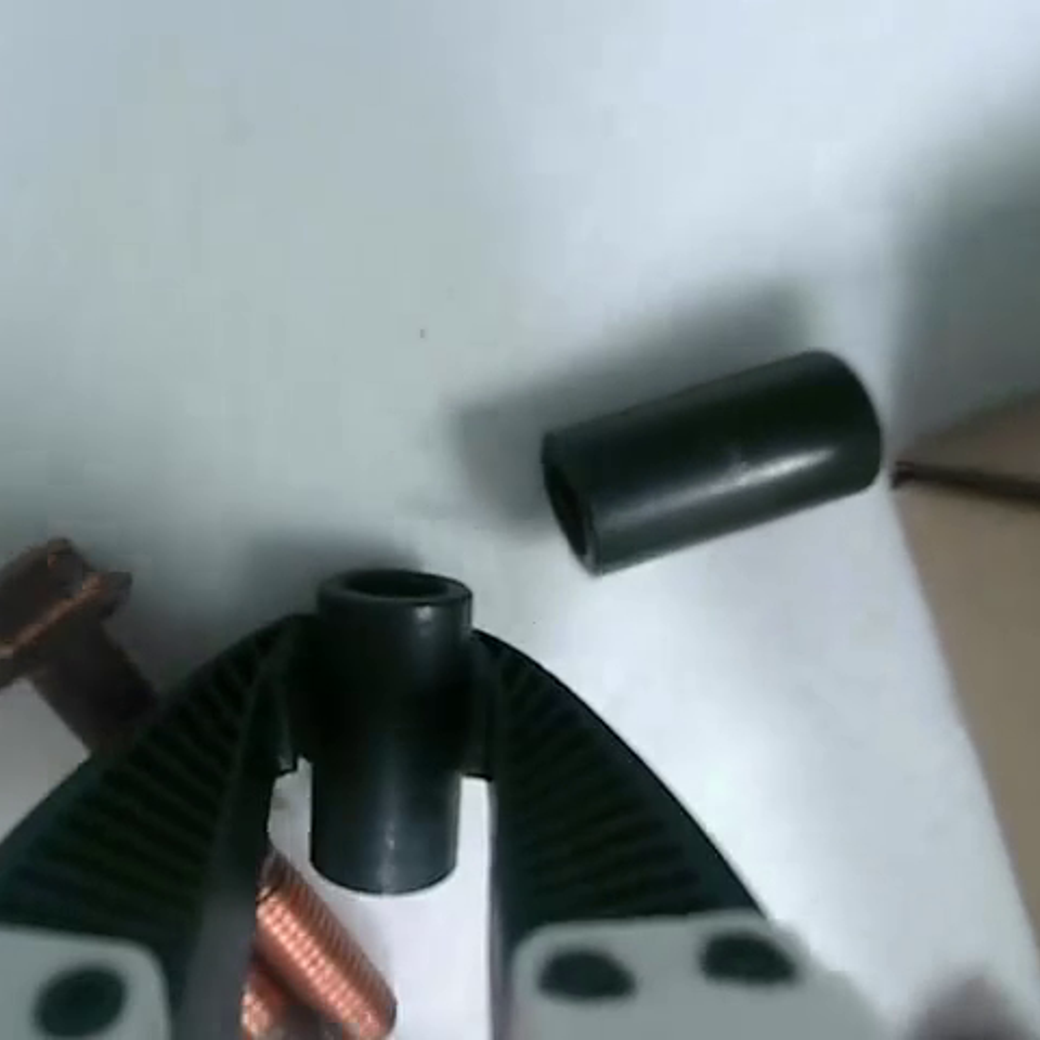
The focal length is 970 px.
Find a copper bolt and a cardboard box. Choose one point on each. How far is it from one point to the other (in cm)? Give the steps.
Copper bolt: pixel (304, 943), depth ≈ 14.7 cm
Cardboard box: pixel (993, 492), depth ≈ 13.3 cm
Offset in the image plane ≈ 11.6 cm
Depth offset = 14.7 - 13.3 = 1.4 cm
Total distance = sqrt(offset in the image plane^2 + depth offset^2) = sqrt(11.6^2 + 1.4^2) = 11.7 cm
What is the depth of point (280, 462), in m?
0.14
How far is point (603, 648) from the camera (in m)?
0.15
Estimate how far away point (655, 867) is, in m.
0.09
